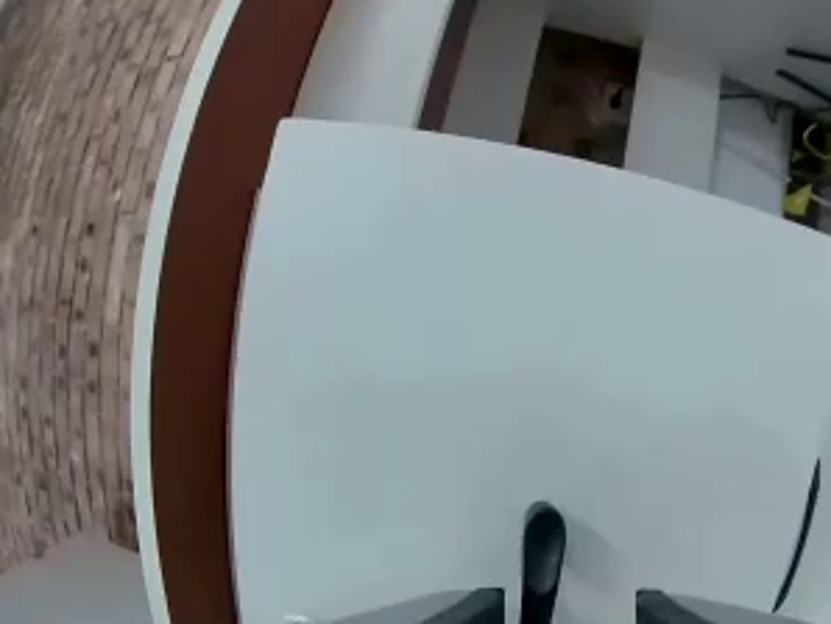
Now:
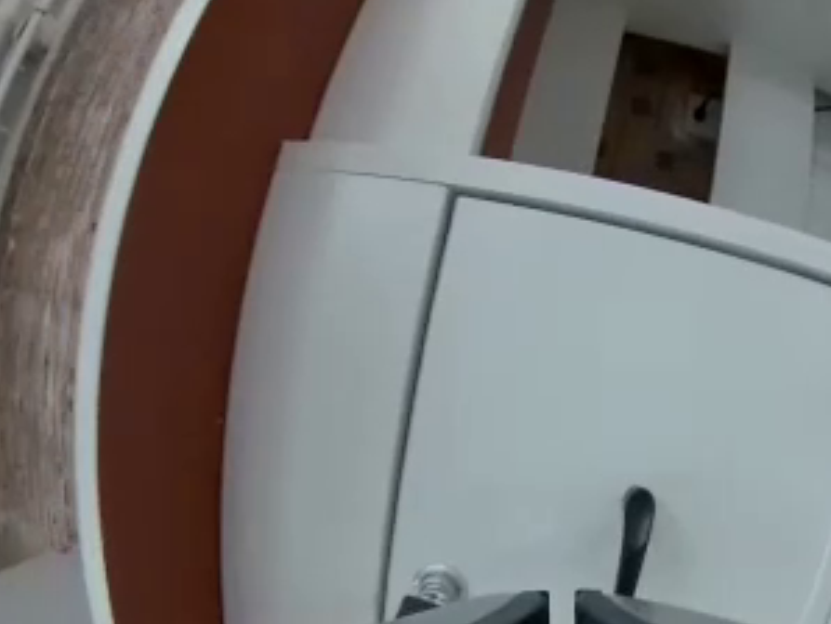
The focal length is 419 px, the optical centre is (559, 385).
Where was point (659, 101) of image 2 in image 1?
[578, 90]
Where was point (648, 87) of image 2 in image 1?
[568, 77]
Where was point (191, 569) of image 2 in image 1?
[209, 508]
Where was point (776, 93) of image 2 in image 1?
[683, 84]
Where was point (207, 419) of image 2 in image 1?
[218, 395]
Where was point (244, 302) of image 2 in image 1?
[237, 309]
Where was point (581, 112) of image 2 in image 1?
[502, 104]
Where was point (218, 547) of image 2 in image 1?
[227, 491]
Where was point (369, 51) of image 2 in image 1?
[315, 112]
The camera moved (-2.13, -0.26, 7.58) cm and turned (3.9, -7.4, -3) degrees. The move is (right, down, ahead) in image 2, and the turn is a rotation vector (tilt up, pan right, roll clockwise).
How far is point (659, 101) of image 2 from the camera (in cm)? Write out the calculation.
In image 1: (578, 90)
Lens distortion: too large to triangulate
Estimated depth ≈ 64.5 cm
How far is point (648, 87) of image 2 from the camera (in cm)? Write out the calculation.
In image 1: (568, 77)
Lens distortion: too large to triangulate
Estimated depth ≈ 64.3 cm
